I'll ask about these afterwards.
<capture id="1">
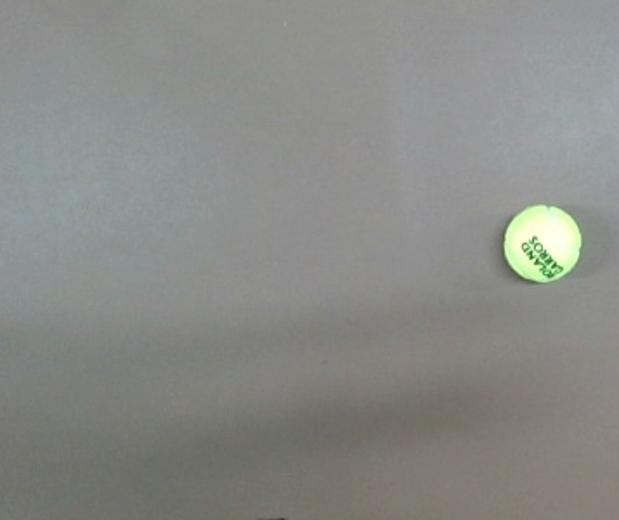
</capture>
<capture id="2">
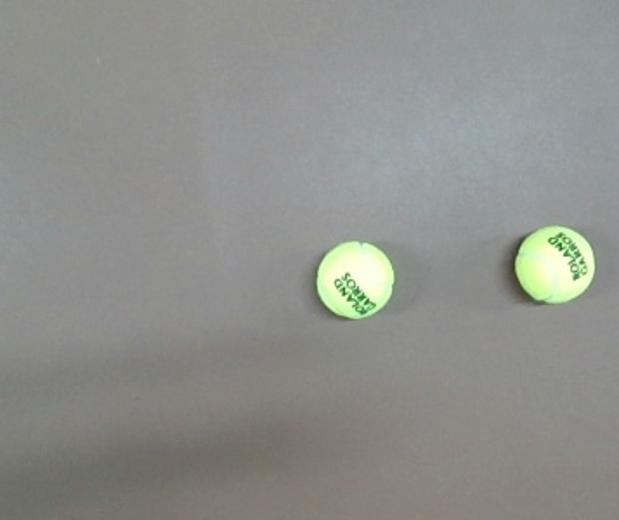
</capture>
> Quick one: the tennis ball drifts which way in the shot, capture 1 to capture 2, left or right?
left
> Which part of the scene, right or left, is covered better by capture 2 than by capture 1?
right
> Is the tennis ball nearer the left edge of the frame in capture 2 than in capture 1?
yes
